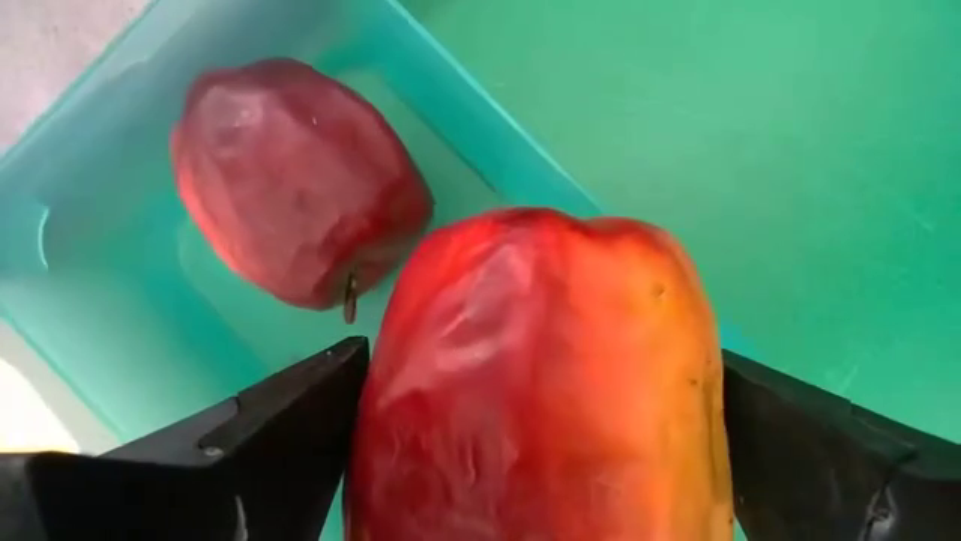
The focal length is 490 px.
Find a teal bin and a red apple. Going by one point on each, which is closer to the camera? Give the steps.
Teal bin: at (90, 301), depth ~ 18.4 cm
Red apple: at (542, 392), depth ~ 7.1 cm
Compare the depths: 7.1 < 18.4
Closer to the camera: red apple
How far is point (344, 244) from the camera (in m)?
0.139
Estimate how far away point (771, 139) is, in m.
0.176
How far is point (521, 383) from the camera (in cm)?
7.1
